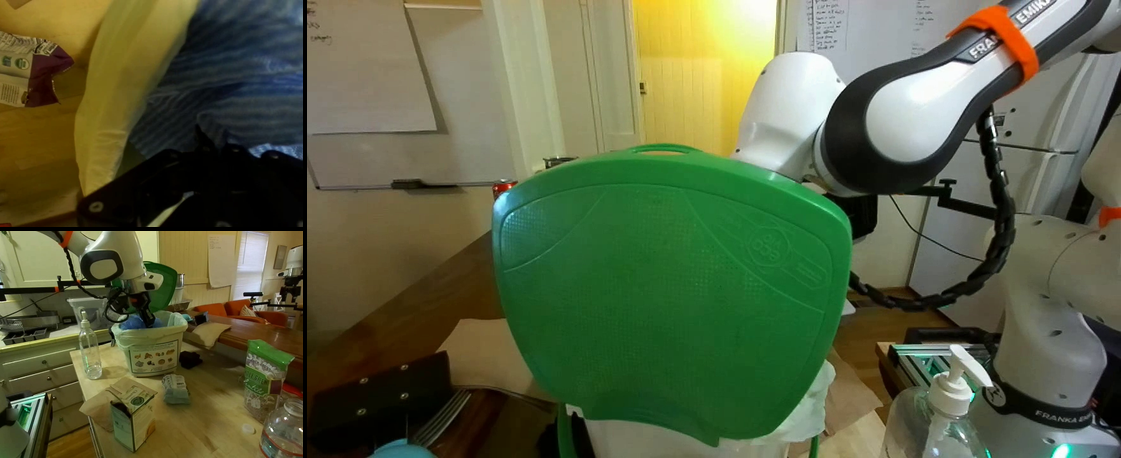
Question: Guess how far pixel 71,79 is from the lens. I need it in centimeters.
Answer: 31.5 centimeters

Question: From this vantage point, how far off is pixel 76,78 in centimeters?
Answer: 31.5 centimeters

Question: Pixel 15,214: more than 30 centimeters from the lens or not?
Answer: yes

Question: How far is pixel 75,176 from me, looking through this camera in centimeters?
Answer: 43.3 centimeters

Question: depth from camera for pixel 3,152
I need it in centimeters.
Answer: 36.5 centimeters

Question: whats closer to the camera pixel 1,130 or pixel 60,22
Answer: pixel 60,22

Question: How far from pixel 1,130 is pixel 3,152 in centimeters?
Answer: 4.6 centimeters

